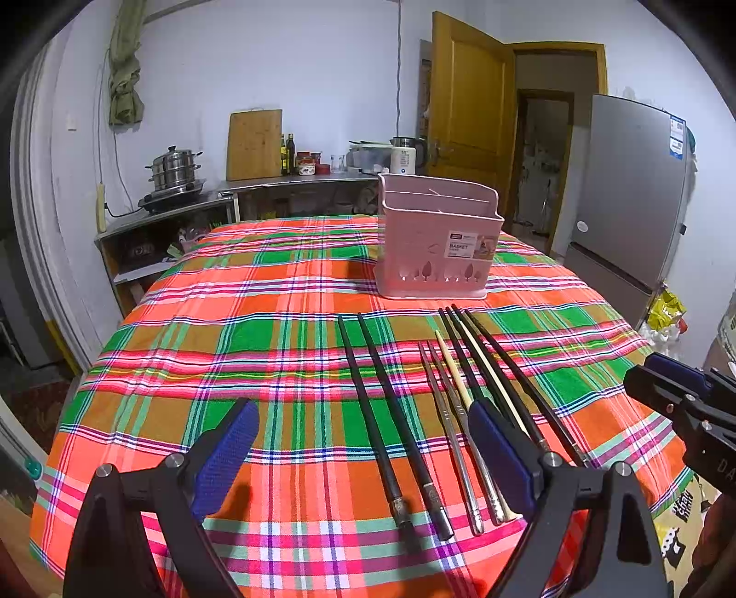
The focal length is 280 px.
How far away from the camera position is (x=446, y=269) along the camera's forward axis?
0.33 metres

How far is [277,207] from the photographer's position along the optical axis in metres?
1.53

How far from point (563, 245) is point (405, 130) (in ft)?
7.02

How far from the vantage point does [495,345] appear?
0.27 metres

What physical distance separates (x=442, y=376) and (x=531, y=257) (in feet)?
1.32

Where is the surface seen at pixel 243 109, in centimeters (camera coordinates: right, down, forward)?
(-71.6, -125.0, 119.7)

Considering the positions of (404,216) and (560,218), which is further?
(560,218)

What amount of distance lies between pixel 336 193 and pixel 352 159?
258 millimetres

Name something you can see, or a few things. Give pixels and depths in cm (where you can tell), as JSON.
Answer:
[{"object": "cutting board", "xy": [254, 143], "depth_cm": 131.4}, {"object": "grey fridge", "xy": [630, 193]}, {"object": "plaid-covered table", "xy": [229, 331], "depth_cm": 27.2}, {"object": "steamer pot", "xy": [175, 172], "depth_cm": 99.8}, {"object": "pink utensil basket", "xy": [437, 245], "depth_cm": 30.9}]

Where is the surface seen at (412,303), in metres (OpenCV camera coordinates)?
(0.057, -0.022, 0.334)

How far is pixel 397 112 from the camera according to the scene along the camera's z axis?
61.45 inches

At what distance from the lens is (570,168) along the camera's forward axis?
207.3 cm

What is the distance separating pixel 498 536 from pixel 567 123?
12.290 ft

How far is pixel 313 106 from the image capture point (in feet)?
4.44

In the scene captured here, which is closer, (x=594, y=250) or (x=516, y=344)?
(x=516, y=344)

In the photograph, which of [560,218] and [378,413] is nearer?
[378,413]

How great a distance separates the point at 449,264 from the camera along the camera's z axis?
1.067 feet

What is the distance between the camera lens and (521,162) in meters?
2.76
